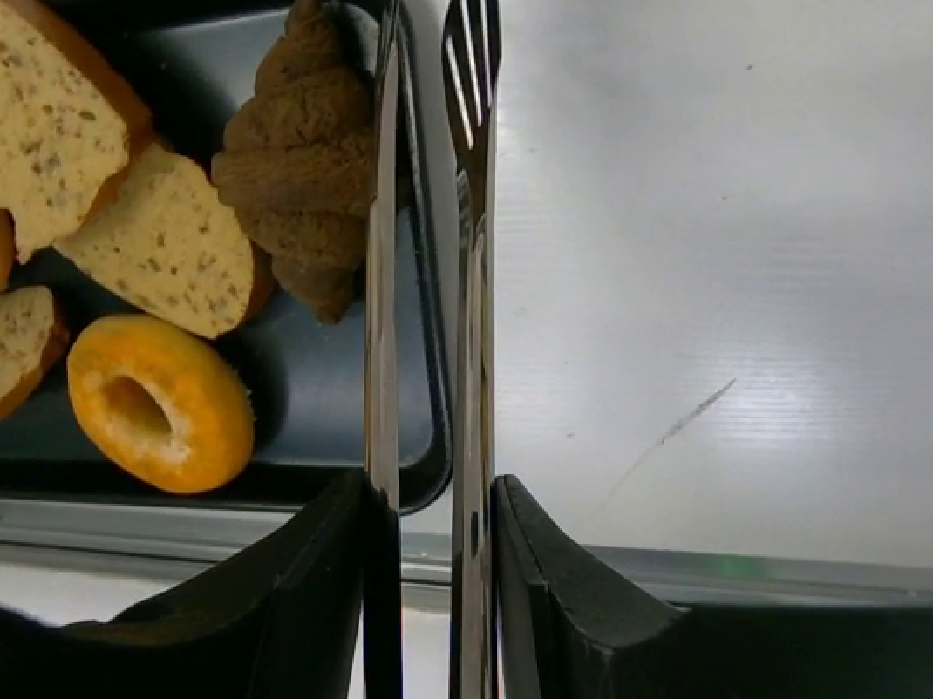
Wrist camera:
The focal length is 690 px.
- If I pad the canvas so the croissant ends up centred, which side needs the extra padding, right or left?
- Left.
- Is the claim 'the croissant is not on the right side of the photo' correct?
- Yes.
